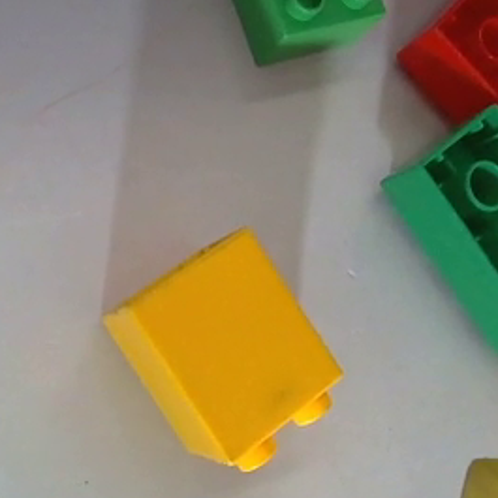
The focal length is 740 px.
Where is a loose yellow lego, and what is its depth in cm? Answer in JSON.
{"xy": [224, 344], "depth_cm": 15.0}
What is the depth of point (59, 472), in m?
0.17
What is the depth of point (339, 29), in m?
0.19
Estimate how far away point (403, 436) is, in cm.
19.2
